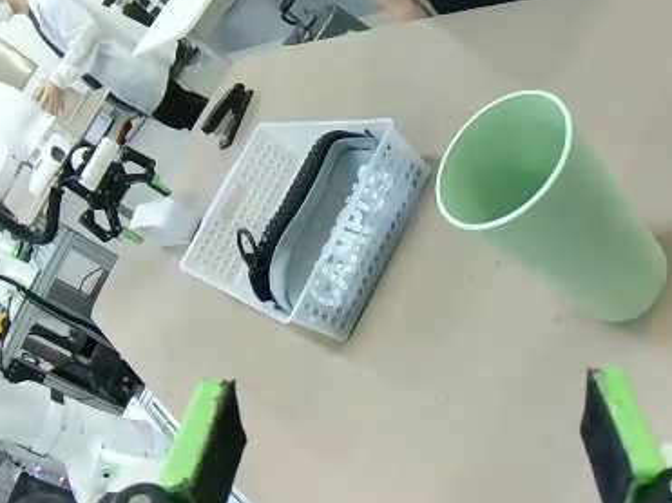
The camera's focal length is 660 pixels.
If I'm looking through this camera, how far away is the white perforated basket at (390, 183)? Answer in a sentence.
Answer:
That's 60.4 cm.
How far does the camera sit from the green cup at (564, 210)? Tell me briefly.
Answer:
Roughly 31.5 cm from the viewpoint.
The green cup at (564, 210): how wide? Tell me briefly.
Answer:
7.0 cm or so.
